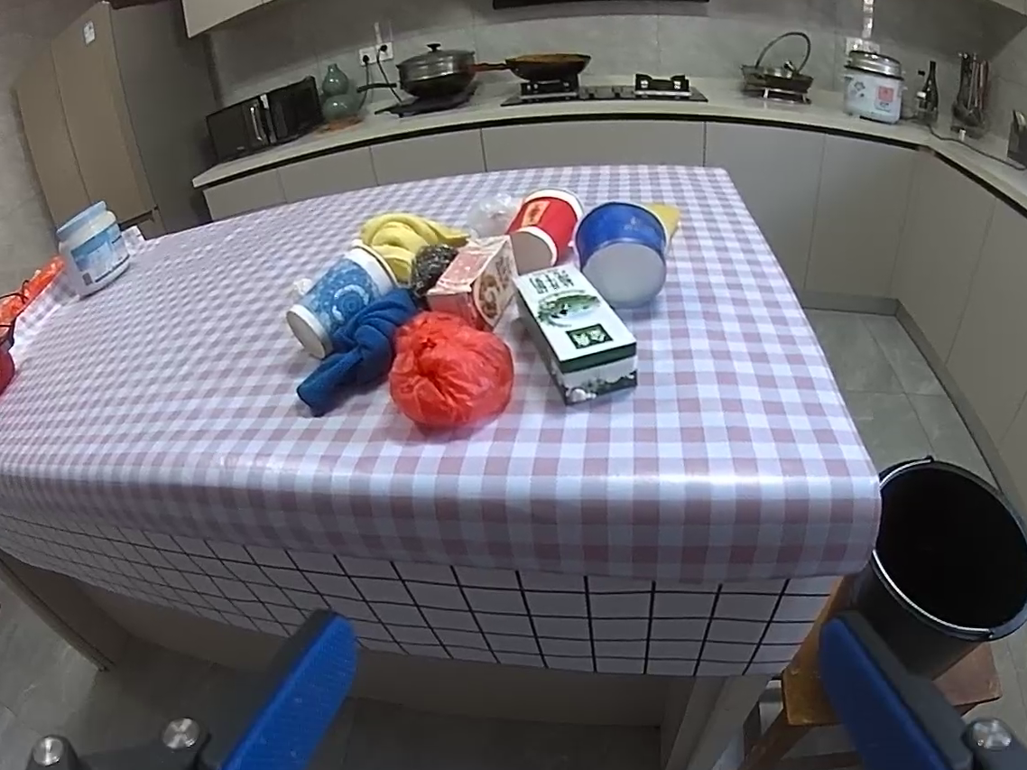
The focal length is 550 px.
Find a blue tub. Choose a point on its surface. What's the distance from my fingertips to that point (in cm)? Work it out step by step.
Where the fingertips would meet: pixel (579, 602), depth ~ 13.1 cm
Blue tub: pixel (624, 252), depth ~ 40.7 cm
Ahead = object depth - fingertip depth = 40.7 - 13.1 = 27.6 cm
Right of the fingertips ~ 3.4 cm
Down from the fingertips ~ -19.5 cm
Distance = sqrt(ahead**2 + right**2 + down**2) = sqrt(27.6**2 + 3.4**2 + (-19.5)**2) = 34.0 cm
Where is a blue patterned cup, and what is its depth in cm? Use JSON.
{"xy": [340, 296], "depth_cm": 40.6}
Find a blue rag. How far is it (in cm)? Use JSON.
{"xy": [357, 352], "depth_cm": 38.0}
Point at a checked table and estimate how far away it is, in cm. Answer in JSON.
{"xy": [506, 475], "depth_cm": 31.6}
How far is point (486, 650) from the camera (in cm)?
46.7
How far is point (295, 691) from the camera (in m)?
0.082
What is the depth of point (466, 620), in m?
0.423
